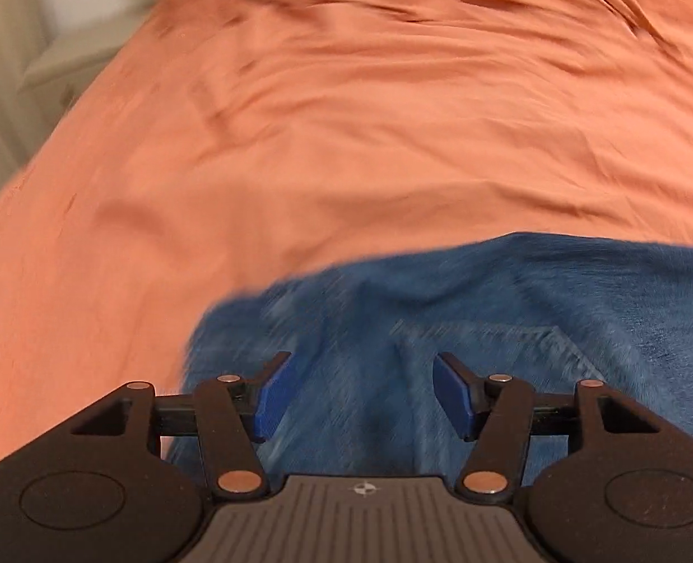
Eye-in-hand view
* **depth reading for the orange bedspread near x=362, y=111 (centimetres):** 42.1
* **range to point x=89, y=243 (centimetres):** 33.0
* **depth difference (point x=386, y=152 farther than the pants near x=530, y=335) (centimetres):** 11.2
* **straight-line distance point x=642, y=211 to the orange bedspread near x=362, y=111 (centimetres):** 31.3
